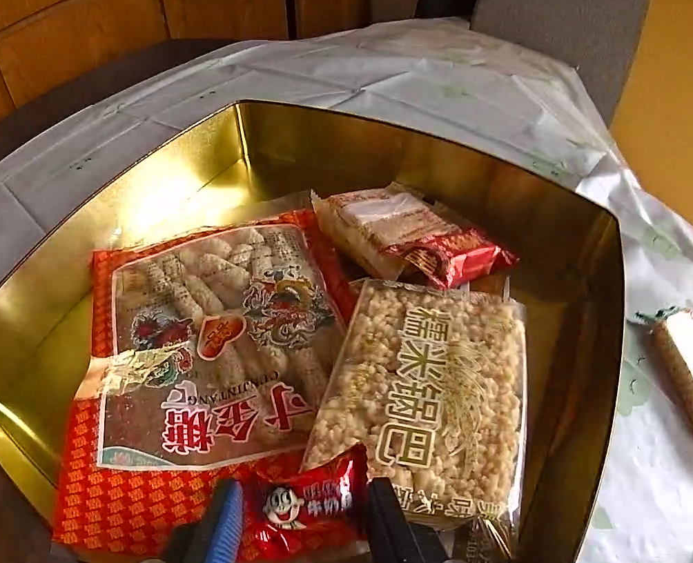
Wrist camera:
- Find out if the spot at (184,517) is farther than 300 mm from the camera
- no
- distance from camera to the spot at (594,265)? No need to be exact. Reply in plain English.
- Estimated at 231 mm.
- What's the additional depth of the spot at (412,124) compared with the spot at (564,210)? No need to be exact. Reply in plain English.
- Depth difference is 143 mm.
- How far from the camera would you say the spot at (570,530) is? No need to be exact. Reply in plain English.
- Close to 104 mm.
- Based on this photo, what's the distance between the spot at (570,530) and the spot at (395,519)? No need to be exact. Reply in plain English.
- It's about 68 mm.
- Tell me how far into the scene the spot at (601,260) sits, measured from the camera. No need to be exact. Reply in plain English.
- About 223 mm.
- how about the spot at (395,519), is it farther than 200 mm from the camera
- no
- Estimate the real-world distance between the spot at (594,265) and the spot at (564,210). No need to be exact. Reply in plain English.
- ~38 mm
